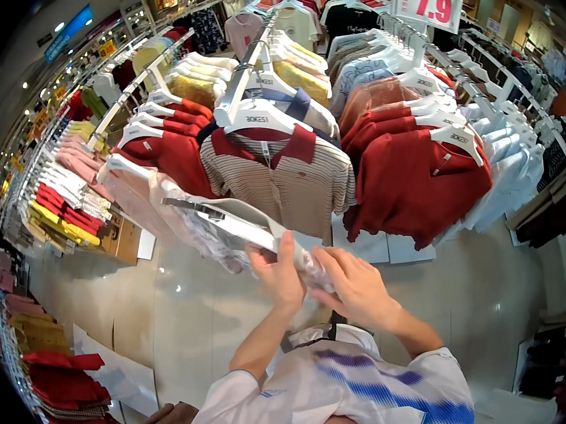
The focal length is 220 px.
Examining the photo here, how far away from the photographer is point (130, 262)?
1659mm

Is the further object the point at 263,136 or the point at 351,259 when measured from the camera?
the point at 263,136

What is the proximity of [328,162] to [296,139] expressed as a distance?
0.086 m

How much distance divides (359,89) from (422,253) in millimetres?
1476

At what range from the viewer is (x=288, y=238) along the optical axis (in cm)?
28.4

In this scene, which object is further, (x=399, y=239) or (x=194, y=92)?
(x=399, y=239)

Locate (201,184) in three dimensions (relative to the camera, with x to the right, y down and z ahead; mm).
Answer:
(-272, -92, 682)

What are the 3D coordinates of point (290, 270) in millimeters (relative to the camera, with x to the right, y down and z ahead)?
(10, 80, 290)

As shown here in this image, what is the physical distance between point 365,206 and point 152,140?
685 millimetres

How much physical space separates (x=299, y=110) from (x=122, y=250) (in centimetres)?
194.4

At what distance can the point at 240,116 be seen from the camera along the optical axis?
1.424 ft

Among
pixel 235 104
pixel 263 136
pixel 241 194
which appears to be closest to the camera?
pixel 235 104

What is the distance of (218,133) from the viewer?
498 mm

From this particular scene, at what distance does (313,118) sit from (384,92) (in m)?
0.225

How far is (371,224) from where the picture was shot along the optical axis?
2.447ft

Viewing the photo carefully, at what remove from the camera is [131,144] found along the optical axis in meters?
0.557

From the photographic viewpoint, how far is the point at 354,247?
1.646 metres

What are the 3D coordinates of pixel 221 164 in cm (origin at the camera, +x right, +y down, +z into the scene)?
(-18.1, -13.8, 60.7)

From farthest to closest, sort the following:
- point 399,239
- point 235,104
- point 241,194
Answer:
1. point 399,239
2. point 241,194
3. point 235,104

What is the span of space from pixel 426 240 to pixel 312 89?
0.748 m

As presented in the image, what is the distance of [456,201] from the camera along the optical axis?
0.539 m

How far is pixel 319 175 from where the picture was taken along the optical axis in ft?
1.688

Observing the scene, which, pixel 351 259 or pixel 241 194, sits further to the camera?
pixel 241 194
